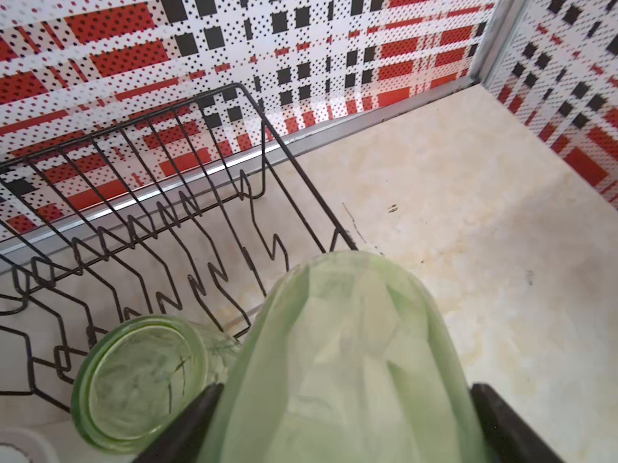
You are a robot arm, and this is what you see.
the surface at x=403, y=51 behind the surface at x=519, y=197 (depth) (centimetres) = 7.0
depth at the surface at x=223, y=440 (centimetres) = 7.2
deeper of the surface at x=604, y=31 and the surface at x=126, y=24 = surface at x=604, y=31
camera range to the surface at x=13, y=195 (centimetres) = 39.2
